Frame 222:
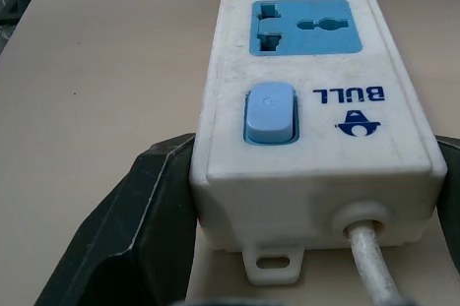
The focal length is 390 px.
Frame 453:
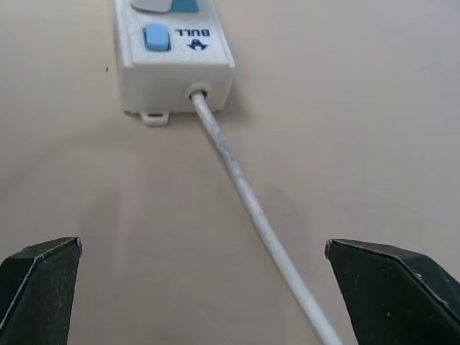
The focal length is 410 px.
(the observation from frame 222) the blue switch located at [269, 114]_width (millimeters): 11
